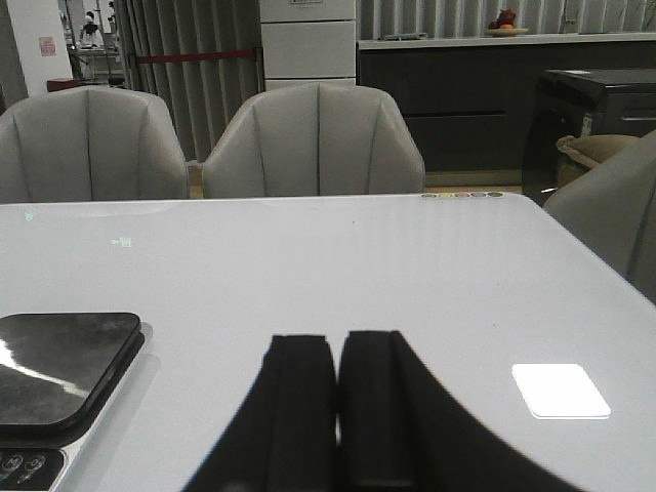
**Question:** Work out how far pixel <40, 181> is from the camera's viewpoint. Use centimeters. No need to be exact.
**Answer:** Maybe 113cm.

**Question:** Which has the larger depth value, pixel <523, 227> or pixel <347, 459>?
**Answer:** Probably pixel <523, 227>.

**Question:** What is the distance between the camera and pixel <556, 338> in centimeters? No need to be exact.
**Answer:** Roughly 46cm.

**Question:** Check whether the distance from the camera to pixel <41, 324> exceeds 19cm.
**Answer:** Yep

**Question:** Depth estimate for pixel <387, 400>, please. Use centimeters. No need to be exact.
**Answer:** Roughly 10cm from the viewpoint.

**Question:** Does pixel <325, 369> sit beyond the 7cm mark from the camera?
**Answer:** Yep

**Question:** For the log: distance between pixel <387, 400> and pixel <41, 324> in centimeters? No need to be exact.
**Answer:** 43cm or so.

